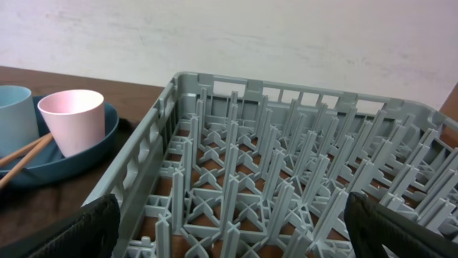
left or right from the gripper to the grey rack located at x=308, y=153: right
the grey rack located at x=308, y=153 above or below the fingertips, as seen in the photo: above
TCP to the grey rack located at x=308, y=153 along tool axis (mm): 222
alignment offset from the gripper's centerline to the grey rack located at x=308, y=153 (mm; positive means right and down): (117, 102)
